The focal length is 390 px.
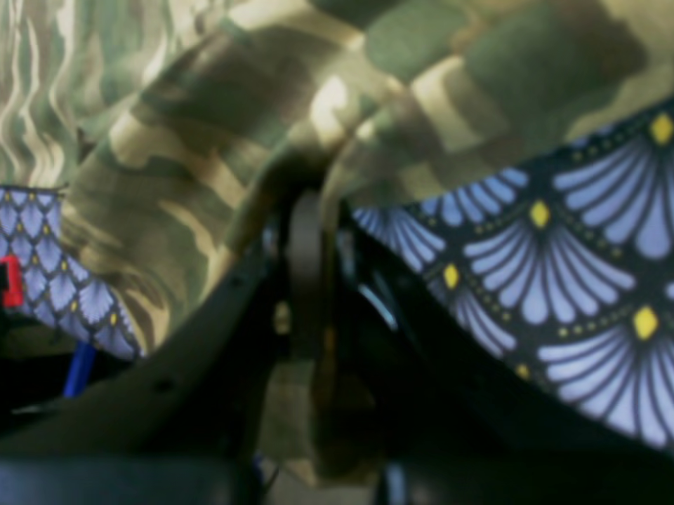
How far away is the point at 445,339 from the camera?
0.069 metres

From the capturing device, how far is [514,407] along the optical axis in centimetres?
5.4

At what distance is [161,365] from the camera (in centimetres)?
6.1

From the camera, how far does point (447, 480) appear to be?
1.53 inches

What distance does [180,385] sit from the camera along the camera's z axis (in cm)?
5.6

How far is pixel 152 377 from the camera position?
0.190ft
